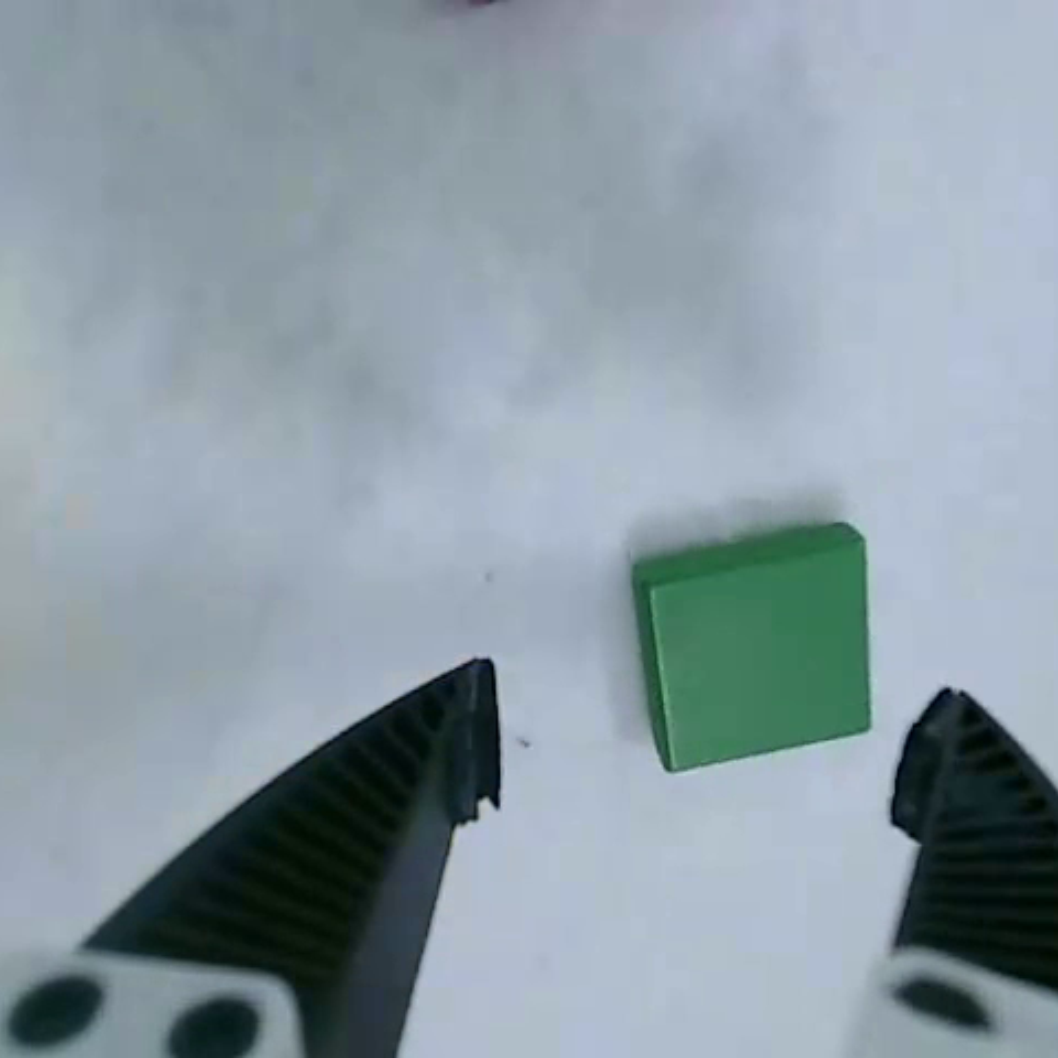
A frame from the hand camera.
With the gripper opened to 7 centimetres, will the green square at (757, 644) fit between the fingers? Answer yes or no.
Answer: Yes
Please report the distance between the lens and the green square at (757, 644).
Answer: Around 17.4 centimetres
